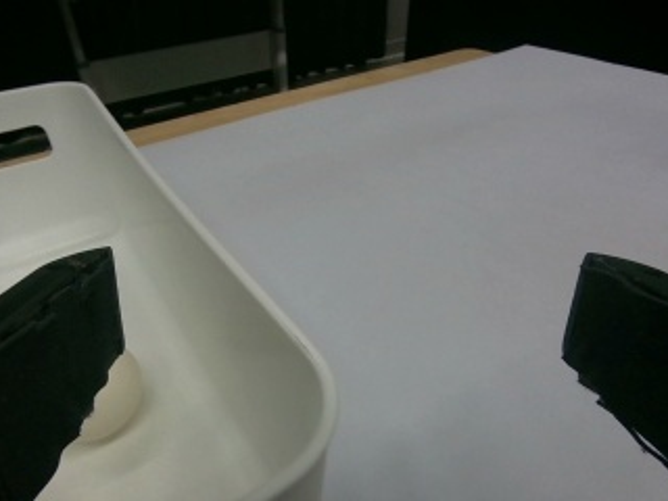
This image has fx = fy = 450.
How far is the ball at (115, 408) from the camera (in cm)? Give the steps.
Physical size ~ 3.6 cm
Endpoints: (97, 444), (137, 365)
Size in the image = sqrt((137 - 97)**2 + (444 - 365)**2) = 89 px
Distance = focal length * physical size / size in the image = 450 * 3.6 / 89 = 18.2 cm
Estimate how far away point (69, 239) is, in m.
0.298
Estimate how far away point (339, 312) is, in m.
0.243
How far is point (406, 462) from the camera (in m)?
0.177
